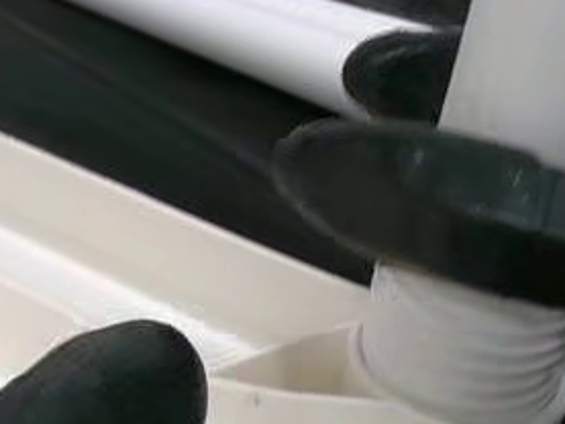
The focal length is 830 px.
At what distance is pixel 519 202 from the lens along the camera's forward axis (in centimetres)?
13.5

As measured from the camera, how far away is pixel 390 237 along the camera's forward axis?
14.9 cm

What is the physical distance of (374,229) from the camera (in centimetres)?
15.1

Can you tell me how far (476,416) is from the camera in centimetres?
18.4

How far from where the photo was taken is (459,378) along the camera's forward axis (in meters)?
0.178

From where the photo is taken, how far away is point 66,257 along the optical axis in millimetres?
285

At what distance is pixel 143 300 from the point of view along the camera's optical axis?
0.266 metres

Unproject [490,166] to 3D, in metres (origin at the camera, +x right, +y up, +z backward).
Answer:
(0.035, 0.008, -0.139)

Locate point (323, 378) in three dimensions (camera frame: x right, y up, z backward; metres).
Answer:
(0.011, -0.043, -0.214)

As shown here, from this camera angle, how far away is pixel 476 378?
0.581ft

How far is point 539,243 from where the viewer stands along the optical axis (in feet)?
0.438

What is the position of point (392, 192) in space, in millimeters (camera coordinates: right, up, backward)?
(19, 3, -145)
